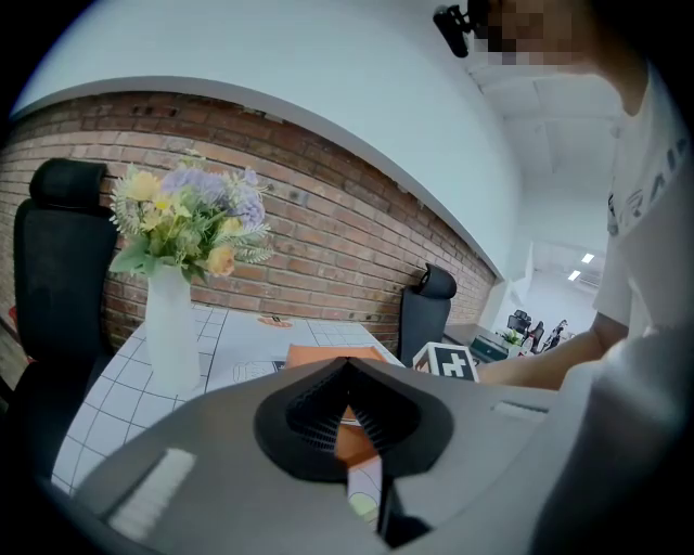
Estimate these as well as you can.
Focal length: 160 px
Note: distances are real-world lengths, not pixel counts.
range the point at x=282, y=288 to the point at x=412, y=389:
58 cm.
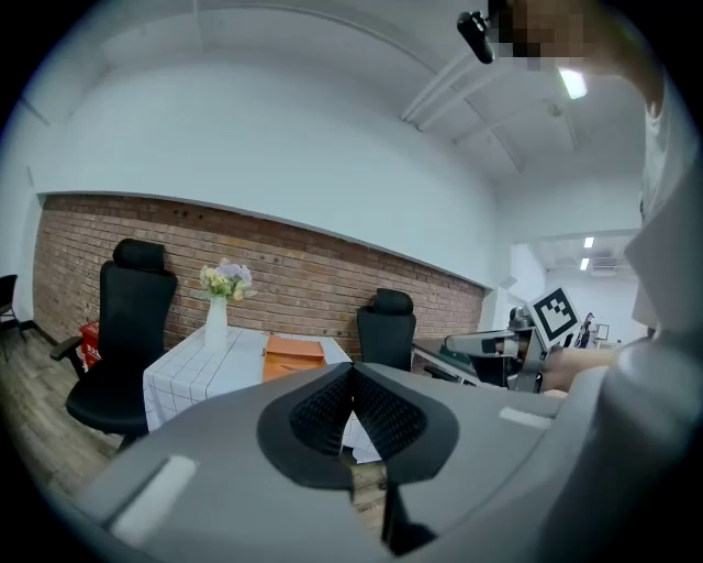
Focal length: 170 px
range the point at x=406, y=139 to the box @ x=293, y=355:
185 cm.
